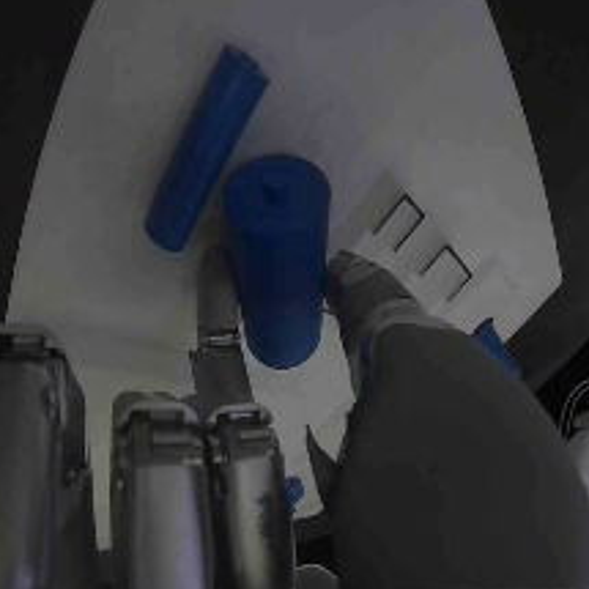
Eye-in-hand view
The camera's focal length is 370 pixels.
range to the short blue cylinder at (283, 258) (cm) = 10.7
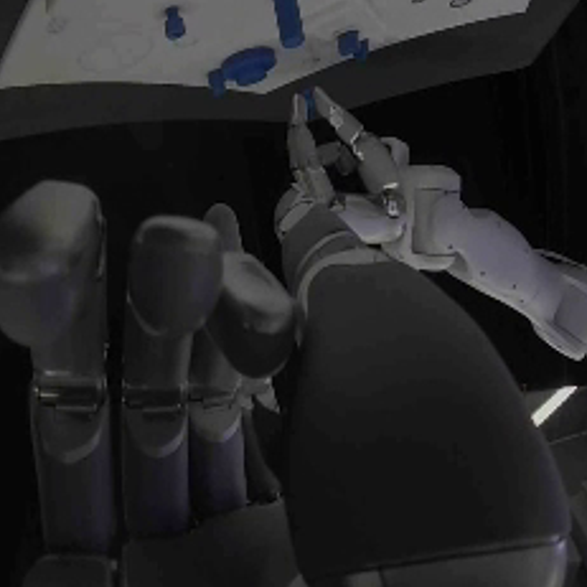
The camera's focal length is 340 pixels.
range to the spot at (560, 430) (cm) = 200.8
